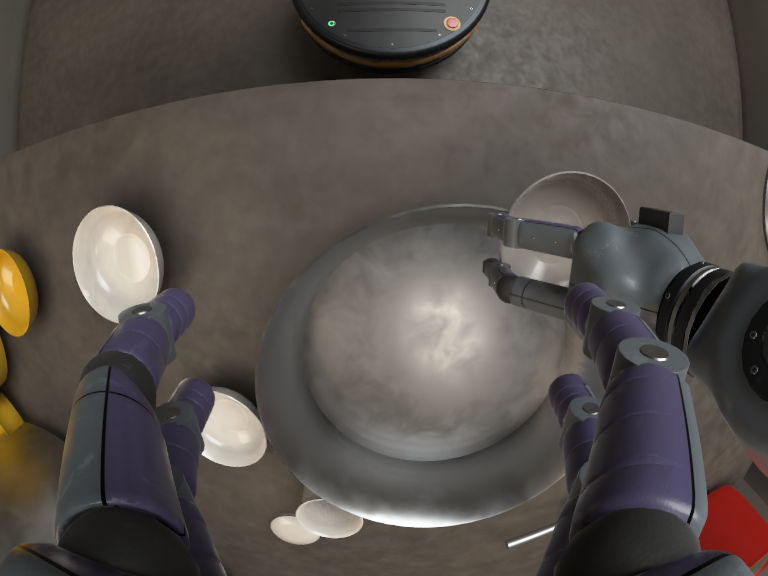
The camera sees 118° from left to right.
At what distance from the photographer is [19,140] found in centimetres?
109.6

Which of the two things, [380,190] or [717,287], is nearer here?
[717,287]

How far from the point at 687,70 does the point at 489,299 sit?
1.62 meters

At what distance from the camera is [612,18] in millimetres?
1006

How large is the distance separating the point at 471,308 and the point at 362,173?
24.0 centimetres

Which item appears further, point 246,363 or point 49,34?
point 49,34

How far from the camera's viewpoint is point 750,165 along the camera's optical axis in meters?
0.45

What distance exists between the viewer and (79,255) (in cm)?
44.7

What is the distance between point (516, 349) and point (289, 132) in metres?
0.45

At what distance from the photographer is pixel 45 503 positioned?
0.45 m

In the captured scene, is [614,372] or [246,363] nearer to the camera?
[614,372]

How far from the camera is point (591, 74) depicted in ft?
3.57

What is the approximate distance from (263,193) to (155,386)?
43.0 centimetres

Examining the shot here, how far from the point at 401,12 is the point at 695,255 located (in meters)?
1.00

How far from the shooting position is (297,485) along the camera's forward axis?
2.075 ft

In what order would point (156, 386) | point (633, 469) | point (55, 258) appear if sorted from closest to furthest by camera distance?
point (633, 469) < point (156, 386) < point (55, 258)

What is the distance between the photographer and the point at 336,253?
385 millimetres

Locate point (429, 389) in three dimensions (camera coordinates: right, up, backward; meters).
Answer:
(0.070, -0.157, -0.559)

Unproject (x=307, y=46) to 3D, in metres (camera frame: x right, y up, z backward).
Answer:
(-0.263, 0.830, -1.074)

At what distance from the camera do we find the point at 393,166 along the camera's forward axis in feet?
1.53

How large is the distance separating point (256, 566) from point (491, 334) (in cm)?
84.5

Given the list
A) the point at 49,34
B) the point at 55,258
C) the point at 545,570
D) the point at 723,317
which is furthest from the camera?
the point at 49,34

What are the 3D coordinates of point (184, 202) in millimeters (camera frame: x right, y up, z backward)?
(-289, 124, -476)
